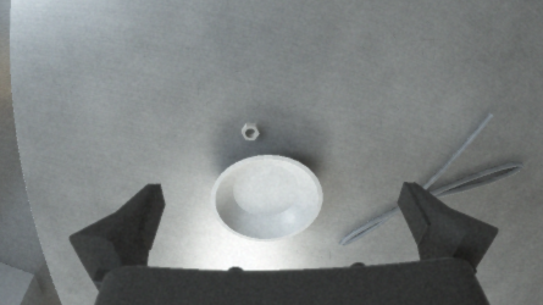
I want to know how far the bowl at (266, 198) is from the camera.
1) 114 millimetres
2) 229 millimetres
2
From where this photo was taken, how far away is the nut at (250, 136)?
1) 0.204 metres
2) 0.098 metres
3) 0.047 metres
1
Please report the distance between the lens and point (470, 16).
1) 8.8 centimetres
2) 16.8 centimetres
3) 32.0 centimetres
2
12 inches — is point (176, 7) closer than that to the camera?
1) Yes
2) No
1
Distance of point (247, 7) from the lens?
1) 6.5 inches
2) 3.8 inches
1
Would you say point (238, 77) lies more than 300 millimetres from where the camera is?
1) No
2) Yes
1
